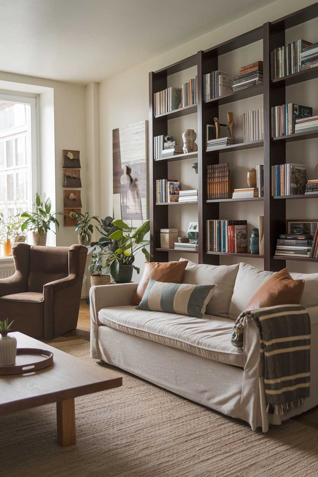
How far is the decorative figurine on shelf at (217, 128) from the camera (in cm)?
421.9
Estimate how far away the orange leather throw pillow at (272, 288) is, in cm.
269.3
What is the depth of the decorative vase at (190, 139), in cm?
452.7
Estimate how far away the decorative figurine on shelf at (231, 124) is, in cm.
416.0
